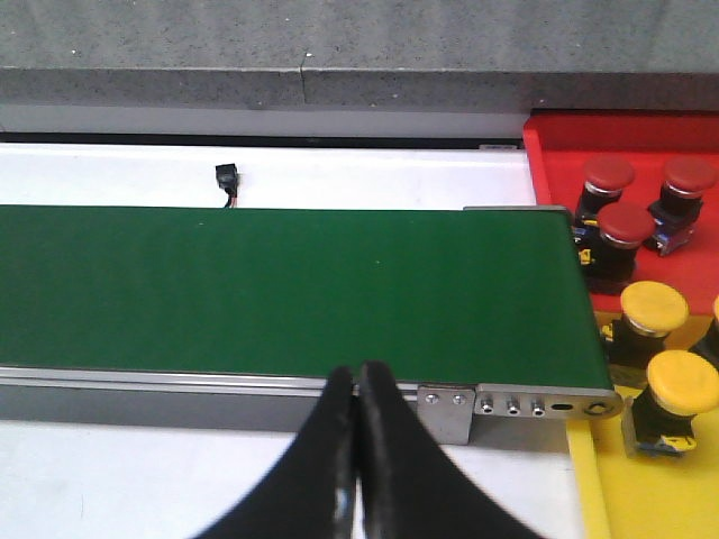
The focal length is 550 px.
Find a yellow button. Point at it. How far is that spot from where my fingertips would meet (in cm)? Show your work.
Where the fingertips would meet: at (370, 408), depth ≈ 11.7 cm
Yellow button: at (682, 378), depth ≈ 30.3 cm
Ahead = object depth - fingertip depth = 30.3 - 11.7 = 18.6 cm
Right of the fingertips ≈ 17.4 cm
Down from the fingertips ≈ 3.4 cm
Total distance = sqrt(ahead^2 + right^2 + down^2) = sqrt(18.6^2 + 17.4^2 + 3.4^2) = 25.7 cm
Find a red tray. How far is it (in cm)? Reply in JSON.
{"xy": [560, 139], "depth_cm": 55.7}
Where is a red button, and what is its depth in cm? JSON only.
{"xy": [625, 221], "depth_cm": 38.6}
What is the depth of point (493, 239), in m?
0.394
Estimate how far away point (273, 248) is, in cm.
40.0
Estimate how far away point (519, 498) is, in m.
0.340
